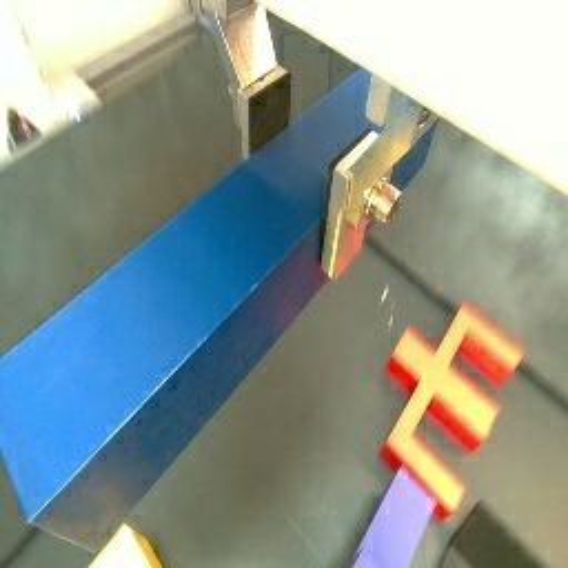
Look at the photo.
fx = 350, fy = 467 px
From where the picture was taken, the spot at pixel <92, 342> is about 11 centimetres away.
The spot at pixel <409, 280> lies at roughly 44 centimetres from the camera.
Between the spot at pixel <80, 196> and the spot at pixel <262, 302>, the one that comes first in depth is the spot at pixel <262, 302>.
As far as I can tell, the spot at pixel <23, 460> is 9 centimetres from the camera.
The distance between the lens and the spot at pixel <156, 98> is 35 centimetres.
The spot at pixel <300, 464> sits 33 centimetres from the camera.
